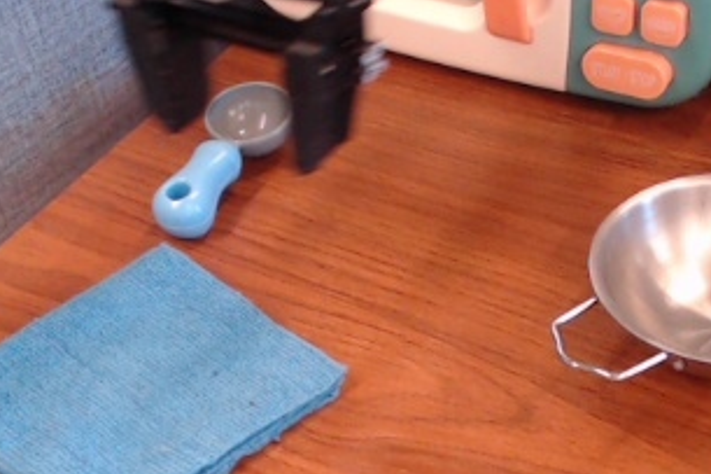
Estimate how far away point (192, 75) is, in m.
0.496
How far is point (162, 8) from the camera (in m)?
0.468
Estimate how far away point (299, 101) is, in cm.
45.9
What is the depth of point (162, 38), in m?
0.473
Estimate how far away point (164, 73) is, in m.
0.481
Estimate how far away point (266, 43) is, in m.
0.461
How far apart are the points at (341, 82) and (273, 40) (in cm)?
2.6
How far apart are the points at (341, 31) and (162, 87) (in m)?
0.075
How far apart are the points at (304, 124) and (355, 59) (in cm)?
3.0
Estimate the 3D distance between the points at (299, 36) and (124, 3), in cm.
6.1
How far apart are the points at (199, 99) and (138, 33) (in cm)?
3.9
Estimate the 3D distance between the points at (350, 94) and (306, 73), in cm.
3.2
